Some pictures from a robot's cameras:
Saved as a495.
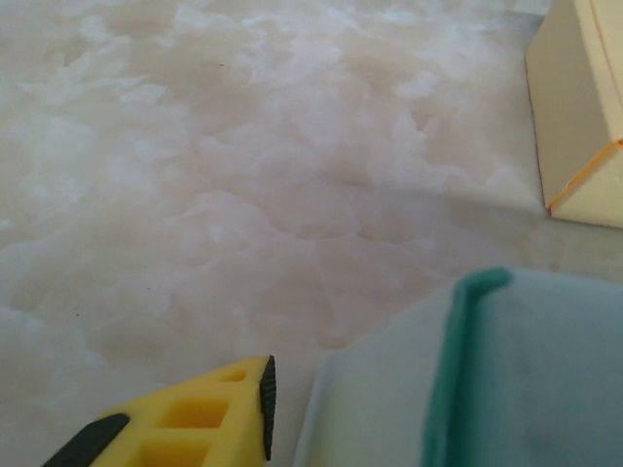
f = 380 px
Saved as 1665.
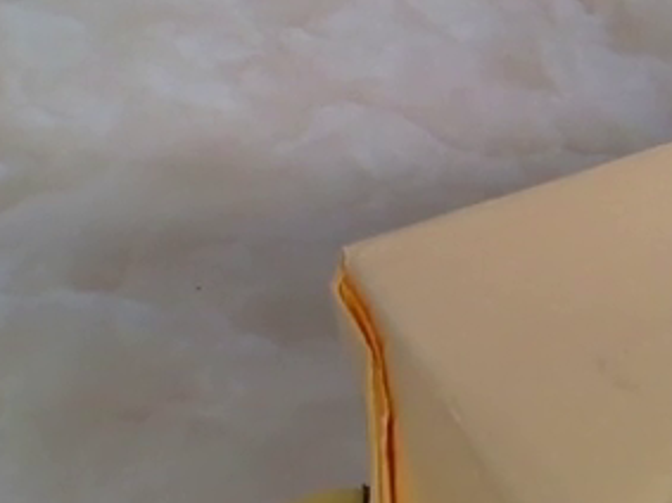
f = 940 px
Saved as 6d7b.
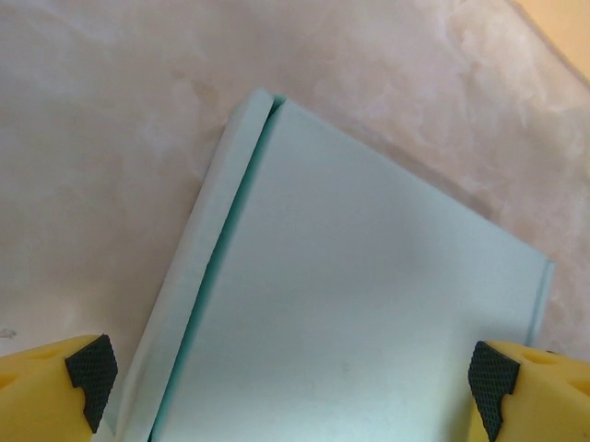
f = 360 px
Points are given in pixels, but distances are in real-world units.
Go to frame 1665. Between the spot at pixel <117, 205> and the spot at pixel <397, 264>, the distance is 14 cm.
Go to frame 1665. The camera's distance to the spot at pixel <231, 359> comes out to 19 cm.
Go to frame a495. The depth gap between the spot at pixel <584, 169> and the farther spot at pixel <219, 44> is 7 cm.
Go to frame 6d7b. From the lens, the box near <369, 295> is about 12 cm away.
